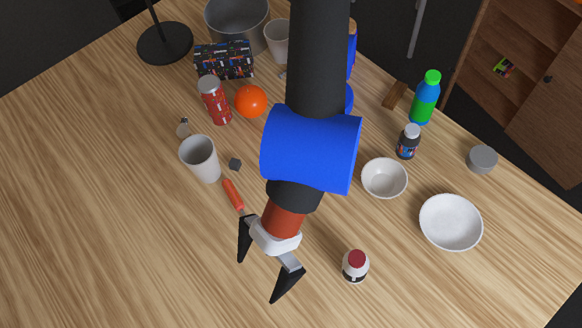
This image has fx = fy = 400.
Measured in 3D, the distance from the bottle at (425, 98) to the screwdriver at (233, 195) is 45 cm.
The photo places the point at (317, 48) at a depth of 44 cm.
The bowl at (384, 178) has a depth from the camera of 87 cm.
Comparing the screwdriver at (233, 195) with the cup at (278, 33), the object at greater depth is the cup.
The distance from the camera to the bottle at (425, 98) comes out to 84 cm.
